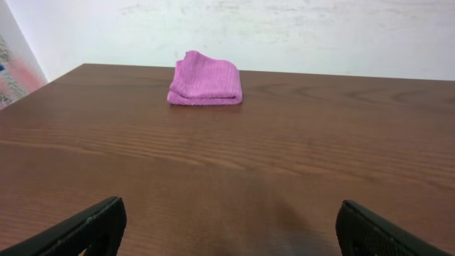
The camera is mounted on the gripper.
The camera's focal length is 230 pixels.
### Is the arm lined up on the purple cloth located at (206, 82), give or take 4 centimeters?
nope

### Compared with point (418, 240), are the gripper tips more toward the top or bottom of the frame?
top

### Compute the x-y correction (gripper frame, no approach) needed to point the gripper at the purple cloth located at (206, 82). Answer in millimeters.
left 47 and down 56

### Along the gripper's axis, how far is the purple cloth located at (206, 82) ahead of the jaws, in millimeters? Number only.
406

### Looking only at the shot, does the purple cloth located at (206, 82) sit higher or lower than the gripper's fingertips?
higher

